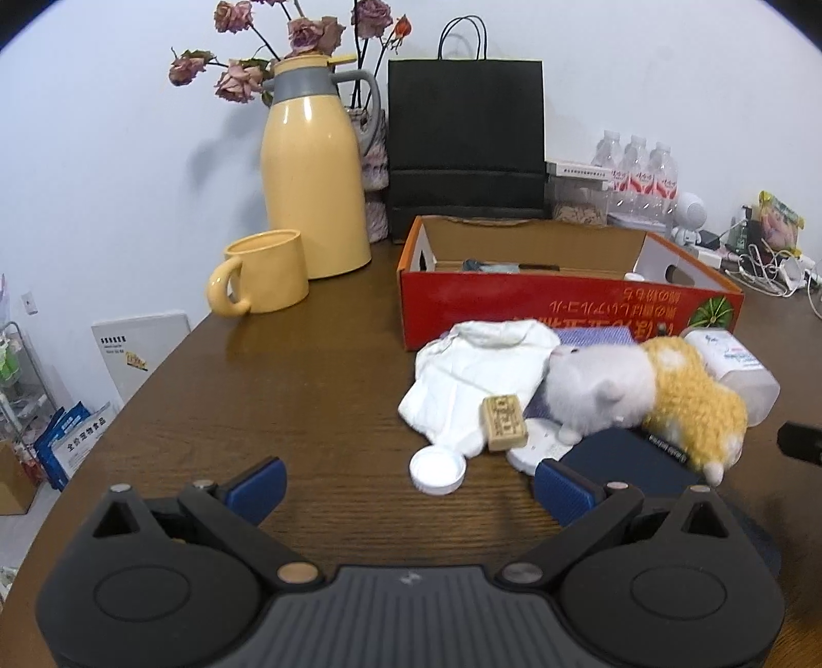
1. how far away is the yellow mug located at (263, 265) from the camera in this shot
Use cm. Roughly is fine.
about 38 cm
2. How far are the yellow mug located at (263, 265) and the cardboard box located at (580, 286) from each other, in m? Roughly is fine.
about 0.32 m
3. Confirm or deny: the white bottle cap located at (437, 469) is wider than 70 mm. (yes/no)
no
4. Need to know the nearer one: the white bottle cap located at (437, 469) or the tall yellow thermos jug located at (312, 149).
the white bottle cap
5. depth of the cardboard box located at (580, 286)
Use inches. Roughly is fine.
about 11 in
